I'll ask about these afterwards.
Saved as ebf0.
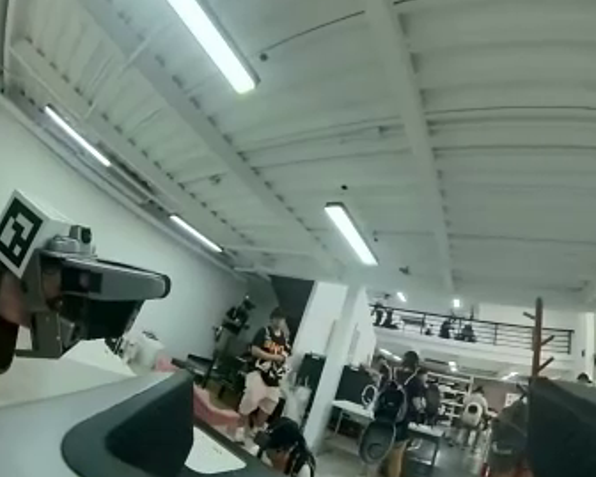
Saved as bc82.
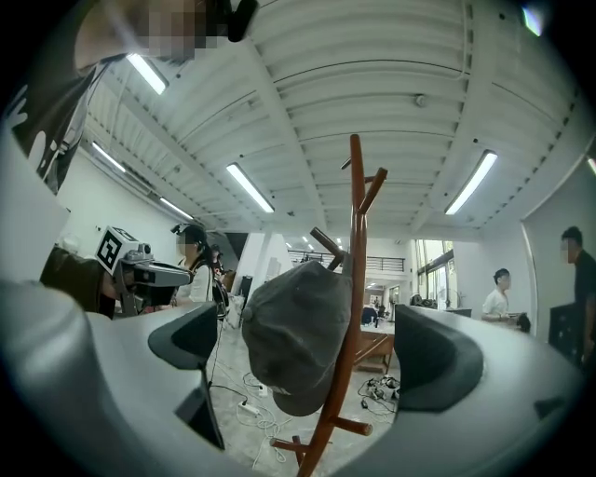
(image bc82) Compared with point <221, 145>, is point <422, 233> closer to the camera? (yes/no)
No

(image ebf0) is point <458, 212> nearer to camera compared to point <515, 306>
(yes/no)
Yes

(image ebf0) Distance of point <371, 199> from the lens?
Approx. 9 ft

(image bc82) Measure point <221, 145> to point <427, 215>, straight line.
Approx. 11 ft

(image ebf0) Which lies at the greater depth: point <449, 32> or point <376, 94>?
Point <376, 94>

